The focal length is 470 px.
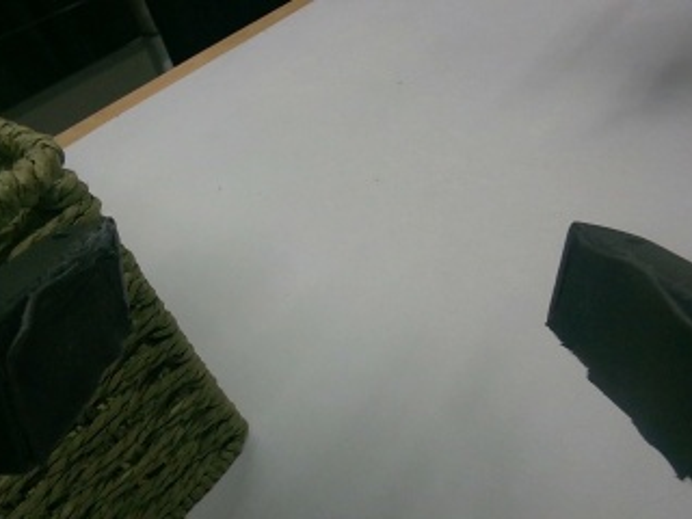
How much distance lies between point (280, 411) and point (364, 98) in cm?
25.3

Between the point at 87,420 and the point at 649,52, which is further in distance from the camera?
the point at 649,52

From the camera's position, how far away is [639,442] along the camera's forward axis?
0.149 m

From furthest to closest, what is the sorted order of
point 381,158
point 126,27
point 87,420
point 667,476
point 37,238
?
1. point 126,27
2. point 381,158
3. point 667,476
4. point 87,420
5. point 37,238

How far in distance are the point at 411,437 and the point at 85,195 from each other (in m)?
0.127

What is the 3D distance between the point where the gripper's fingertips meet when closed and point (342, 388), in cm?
8.1

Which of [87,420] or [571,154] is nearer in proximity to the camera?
[87,420]

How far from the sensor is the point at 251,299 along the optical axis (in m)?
0.219

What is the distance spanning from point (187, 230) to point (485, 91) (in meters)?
0.217

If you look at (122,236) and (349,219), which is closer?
(349,219)

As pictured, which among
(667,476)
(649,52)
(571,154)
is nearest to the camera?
(667,476)

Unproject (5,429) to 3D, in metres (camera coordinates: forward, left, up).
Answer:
(0.058, 0.045, -0.022)

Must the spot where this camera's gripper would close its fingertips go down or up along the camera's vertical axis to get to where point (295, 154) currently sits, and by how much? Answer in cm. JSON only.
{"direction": "up", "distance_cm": 7.1}

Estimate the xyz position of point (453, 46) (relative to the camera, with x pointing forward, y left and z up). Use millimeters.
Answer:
(390, -86, 173)

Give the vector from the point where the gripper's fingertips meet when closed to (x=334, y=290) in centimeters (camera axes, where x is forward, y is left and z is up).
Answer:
(10.3, 0.6, -1.2)

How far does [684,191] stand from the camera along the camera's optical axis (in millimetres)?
225

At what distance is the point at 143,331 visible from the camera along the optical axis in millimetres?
113

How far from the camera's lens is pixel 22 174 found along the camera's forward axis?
0.079 metres

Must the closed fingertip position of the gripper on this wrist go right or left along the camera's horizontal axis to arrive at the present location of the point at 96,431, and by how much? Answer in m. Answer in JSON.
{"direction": "left", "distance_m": 0.063}

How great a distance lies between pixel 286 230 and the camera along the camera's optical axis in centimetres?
25.2

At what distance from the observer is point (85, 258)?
0.073 m

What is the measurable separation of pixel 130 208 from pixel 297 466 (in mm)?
214

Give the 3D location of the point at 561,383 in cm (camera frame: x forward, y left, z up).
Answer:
(16.6, -7.3, -4.2)

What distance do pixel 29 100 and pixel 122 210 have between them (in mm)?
1523

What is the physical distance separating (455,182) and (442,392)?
12.7 centimetres

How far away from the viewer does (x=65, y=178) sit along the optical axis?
0.277 feet

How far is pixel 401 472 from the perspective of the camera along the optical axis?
152 millimetres
